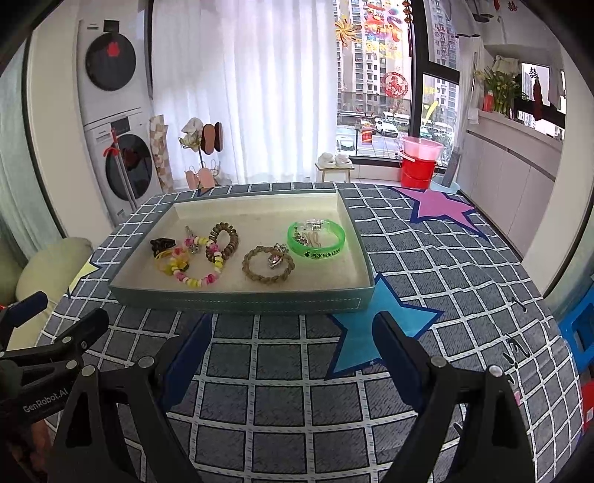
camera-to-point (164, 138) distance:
1.48 metres
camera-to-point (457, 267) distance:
0.24 metres
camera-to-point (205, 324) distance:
0.10 metres
